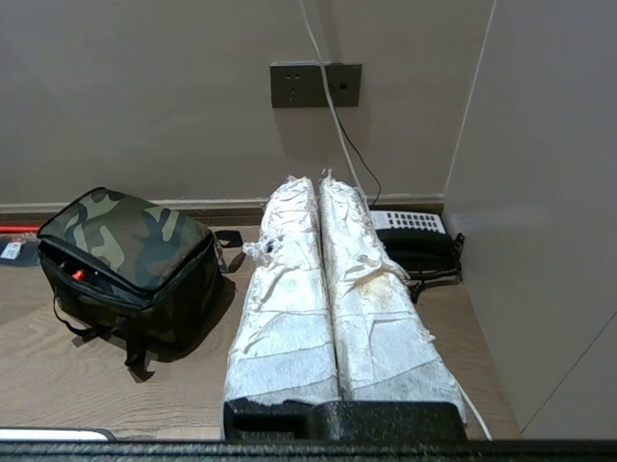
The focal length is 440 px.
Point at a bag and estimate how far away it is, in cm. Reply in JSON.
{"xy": [130, 266], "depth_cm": 77.9}
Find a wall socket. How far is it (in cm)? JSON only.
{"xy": [295, 77], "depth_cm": 83.5}
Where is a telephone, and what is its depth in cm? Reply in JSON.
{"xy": [422, 249], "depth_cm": 93.9}
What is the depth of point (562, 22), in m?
0.571
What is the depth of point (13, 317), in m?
0.918
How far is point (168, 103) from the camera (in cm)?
88.5
